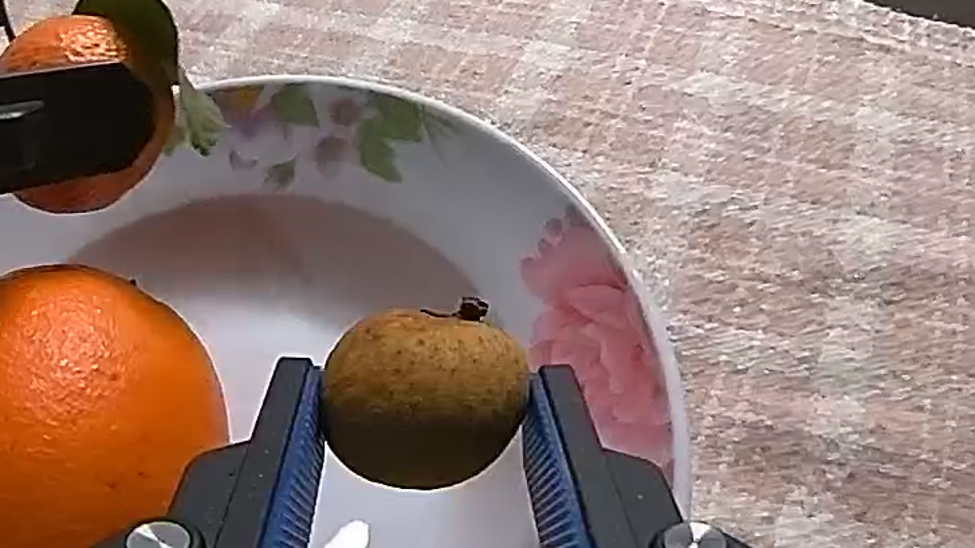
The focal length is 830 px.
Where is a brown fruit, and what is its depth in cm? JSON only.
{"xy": [420, 393], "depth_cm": 10.9}
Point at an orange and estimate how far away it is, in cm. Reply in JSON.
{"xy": [47, 410], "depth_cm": 10.9}
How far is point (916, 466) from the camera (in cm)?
13.9
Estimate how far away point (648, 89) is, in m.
0.220
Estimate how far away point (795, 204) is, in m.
0.187
